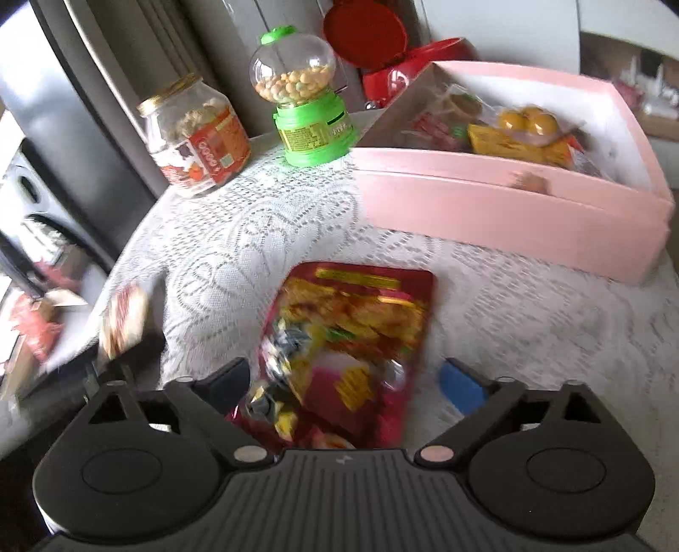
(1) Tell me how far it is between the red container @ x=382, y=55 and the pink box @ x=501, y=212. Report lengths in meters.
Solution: About 0.609 meters
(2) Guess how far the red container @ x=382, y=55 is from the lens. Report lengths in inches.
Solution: About 21.8 inches
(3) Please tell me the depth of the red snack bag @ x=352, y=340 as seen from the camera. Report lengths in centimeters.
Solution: About 16.0 centimeters
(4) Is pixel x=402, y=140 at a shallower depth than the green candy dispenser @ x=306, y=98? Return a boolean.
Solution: True
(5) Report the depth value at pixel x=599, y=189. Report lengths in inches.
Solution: About 4.4 inches
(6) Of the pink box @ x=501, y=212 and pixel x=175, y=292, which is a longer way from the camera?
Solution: Pixel x=175, y=292
